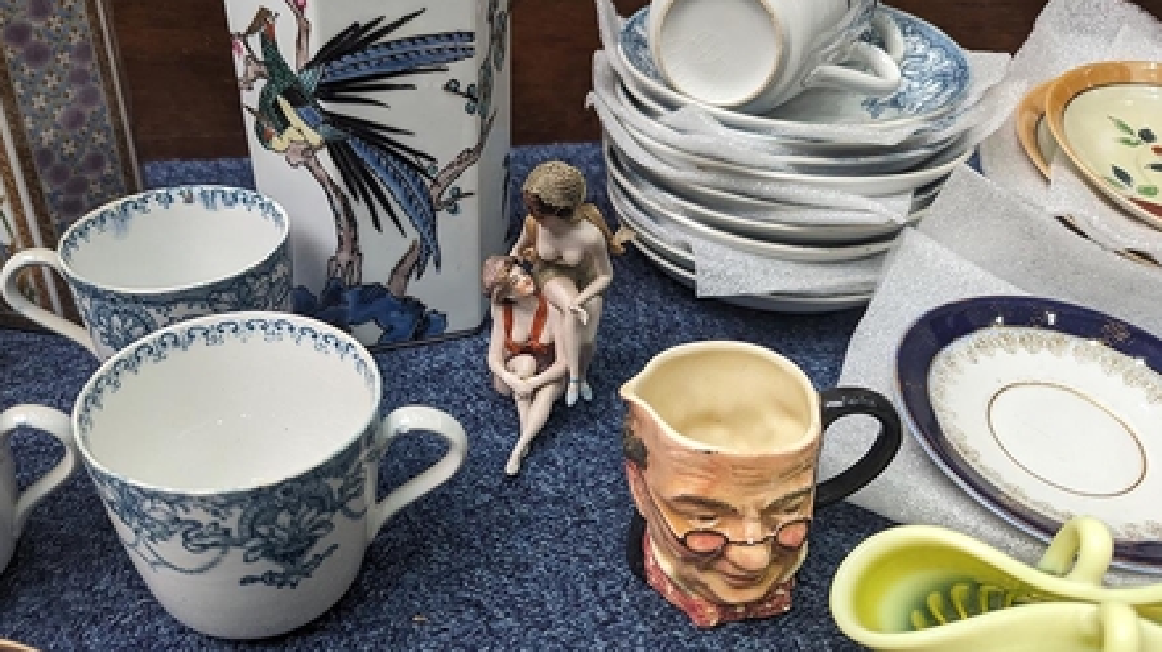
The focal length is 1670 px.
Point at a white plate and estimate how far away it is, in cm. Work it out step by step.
Location: (814, 178)
Endpoints: (635, 143), (967, 159)
Apparent size = sqrt((967 - 635)^2 + (159 - 143)^2) = 332 px
True size: about 13.1 cm
Distance from the camera = focal length * true size / apparent size = 1670 * 13.1 / 332 = 65.9 cm
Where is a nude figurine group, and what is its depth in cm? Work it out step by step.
Location: (547, 299)
Endpoints: (516, 473), (569, 164)
Apparent size = sqrt((569 - 516)^2 + (473 - 164)^2) = 314 px
True size: about 11.2 cm
Distance from the camera = focal length * true size / apparent size = 1670 * 11.2 / 314 = 59.6 cm
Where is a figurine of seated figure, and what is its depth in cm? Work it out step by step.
Location: (569, 260)
Endpoints: (553, 162), (587, 399)
Apparent size = sqrt((587 - 553)^2 + (399 - 162)^2) = 239 px
True size: about 8.5 cm
Distance from the camera = focal length * true size / apparent size = 1670 * 8.5 / 239 = 59.4 cm
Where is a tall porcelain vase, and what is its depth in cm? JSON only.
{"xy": [381, 128], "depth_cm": 62.2}
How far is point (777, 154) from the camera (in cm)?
64.0
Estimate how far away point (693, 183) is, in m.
0.654
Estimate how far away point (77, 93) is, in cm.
63.9
